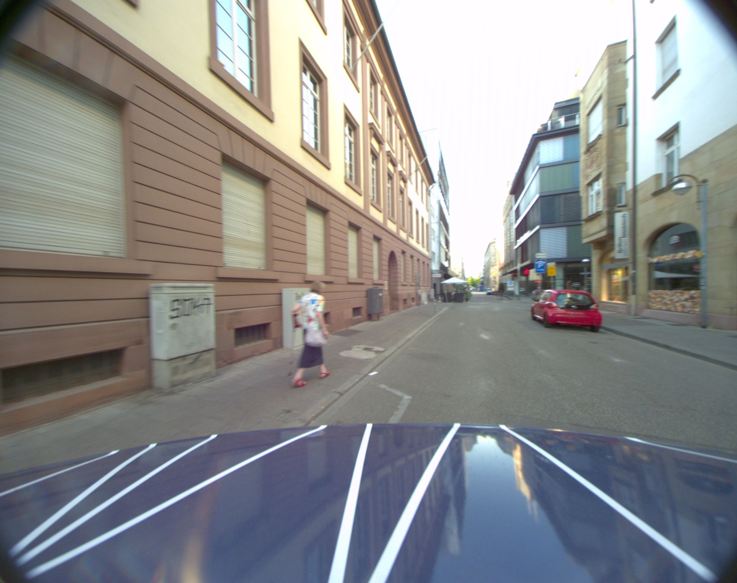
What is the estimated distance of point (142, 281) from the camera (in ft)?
12.0

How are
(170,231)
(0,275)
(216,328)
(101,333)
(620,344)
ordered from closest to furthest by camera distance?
(0,275) < (101,333) < (170,231) < (216,328) < (620,344)

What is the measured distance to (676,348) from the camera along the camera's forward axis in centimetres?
663

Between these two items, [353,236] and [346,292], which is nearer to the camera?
[346,292]

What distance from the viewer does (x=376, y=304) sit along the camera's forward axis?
36.8 ft

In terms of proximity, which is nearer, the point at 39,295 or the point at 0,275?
the point at 0,275

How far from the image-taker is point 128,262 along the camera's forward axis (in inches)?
139

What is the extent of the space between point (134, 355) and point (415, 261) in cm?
1947

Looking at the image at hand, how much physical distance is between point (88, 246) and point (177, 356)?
1.78 metres

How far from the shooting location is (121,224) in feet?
11.6

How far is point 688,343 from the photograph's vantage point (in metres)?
7.03

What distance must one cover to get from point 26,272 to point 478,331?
34.4 ft

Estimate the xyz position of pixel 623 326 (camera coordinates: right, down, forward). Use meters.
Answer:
(9.58, 1.22, 9.77)

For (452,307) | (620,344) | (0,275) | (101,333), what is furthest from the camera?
(452,307)

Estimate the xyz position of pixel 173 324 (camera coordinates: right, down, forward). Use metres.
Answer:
(-2.80, 0.43, 3.69)

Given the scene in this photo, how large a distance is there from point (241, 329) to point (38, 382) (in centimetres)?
255

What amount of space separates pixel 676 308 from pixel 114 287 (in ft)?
53.1

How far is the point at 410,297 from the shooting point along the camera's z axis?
19.5 metres

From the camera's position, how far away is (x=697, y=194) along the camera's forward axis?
26.6 feet

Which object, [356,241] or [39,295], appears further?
[356,241]

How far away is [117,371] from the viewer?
3400 mm

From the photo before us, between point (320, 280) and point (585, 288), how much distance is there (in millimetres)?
30257

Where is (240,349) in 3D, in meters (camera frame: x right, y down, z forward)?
(-2.69, 1.15, 5.37)
